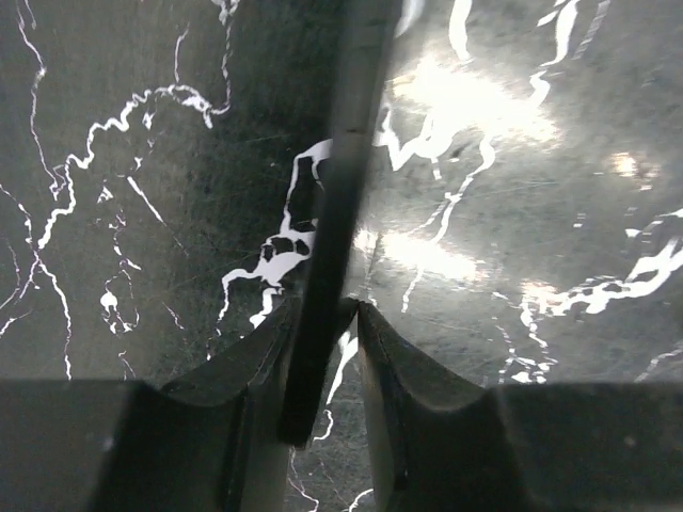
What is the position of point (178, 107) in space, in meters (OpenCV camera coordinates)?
(-0.046, -0.045, 0.124)

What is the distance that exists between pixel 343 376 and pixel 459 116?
0.112 metres

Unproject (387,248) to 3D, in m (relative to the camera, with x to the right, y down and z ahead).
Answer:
(0.019, -0.004, 0.150)

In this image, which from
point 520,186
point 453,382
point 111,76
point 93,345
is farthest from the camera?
point 93,345

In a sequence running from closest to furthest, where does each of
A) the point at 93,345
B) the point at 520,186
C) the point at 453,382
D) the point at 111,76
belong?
the point at 453,382
the point at 111,76
the point at 520,186
the point at 93,345

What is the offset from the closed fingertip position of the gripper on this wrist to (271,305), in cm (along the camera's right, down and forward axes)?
(-2.2, -0.1, 1.0)

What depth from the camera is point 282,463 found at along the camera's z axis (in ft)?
0.331

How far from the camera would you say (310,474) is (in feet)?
0.692

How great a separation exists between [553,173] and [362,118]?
0.069 m

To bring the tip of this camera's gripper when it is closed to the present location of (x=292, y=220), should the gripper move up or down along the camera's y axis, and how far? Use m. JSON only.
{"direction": "up", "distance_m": 0.032}

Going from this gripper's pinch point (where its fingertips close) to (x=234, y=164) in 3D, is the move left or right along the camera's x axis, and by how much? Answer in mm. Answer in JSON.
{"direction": "left", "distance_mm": 30}

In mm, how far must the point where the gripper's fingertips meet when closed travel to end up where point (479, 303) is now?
61

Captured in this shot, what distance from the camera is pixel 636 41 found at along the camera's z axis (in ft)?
0.398

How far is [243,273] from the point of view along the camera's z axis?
15.2cm

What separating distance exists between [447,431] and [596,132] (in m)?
0.129

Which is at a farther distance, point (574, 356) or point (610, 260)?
point (574, 356)

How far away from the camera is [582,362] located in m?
0.182

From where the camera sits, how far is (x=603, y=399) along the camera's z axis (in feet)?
0.108

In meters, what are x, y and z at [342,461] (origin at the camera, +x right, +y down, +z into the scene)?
(0.004, 0.100, 0.207)

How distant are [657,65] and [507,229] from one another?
0.212ft

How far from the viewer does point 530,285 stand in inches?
6.34

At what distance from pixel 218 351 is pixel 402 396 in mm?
117

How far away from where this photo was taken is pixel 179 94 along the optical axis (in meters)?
0.122

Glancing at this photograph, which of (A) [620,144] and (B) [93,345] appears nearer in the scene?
(A) [620,144]

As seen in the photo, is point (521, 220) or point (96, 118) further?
point (521, 220)

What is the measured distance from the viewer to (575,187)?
0.142m

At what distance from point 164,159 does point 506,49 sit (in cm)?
10.8
